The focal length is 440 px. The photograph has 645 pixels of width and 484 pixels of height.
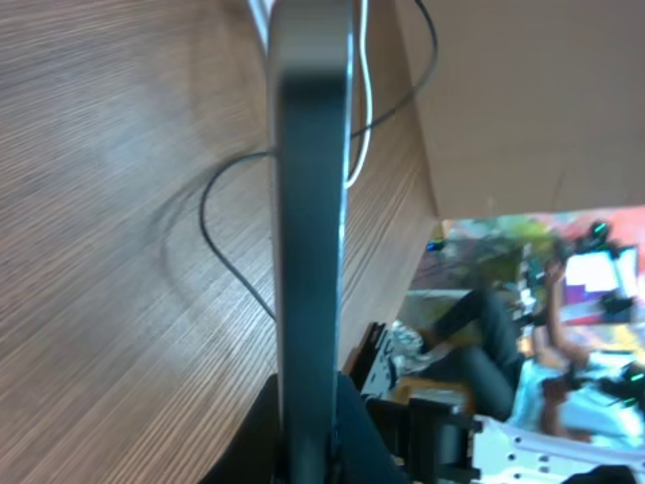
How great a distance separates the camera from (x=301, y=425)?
68 millimetres

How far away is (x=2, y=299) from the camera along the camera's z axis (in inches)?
9.16

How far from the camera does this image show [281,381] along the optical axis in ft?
0.214

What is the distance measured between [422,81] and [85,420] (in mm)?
750

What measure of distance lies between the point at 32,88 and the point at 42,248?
9.4 centimetres

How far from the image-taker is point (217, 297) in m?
0.376

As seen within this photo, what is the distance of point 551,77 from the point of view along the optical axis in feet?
2.348

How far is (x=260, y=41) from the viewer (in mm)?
429

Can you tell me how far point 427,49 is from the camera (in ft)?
2.520

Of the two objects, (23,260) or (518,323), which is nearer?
(23,260)

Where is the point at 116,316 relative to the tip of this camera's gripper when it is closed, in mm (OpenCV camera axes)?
(-137, 17, 197)

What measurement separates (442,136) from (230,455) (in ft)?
2.810

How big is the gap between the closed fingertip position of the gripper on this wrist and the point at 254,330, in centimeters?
33.3

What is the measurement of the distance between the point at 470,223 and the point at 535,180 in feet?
5.794

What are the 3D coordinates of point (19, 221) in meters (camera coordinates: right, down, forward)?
(-0.173, -0.012, 0.241)

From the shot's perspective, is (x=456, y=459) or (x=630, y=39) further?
(x=630, y=39)

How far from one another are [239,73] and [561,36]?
1.795 feet

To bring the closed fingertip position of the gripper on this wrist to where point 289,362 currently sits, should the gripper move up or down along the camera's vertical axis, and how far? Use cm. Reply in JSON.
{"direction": "up", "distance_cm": 1.7}

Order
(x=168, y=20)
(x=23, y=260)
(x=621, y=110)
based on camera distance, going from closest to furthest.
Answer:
(x=23, y=260) < (x=168, y=20) < (x=621, y=110)

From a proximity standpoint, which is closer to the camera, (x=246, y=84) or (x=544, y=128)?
(x=246, y=84)

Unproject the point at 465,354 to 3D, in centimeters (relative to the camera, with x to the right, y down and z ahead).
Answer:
(50.8, 40.0, 155.9)

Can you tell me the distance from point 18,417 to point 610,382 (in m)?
1.579

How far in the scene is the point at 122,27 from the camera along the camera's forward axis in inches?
11.78

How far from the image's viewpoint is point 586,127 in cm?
73.6

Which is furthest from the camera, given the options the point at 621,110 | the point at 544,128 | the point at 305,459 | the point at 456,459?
the point at 544,128

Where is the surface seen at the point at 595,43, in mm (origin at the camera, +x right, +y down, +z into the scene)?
(414, -300, 665)

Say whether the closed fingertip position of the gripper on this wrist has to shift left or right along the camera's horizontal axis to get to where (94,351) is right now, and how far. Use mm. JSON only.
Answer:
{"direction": "left", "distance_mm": 145}
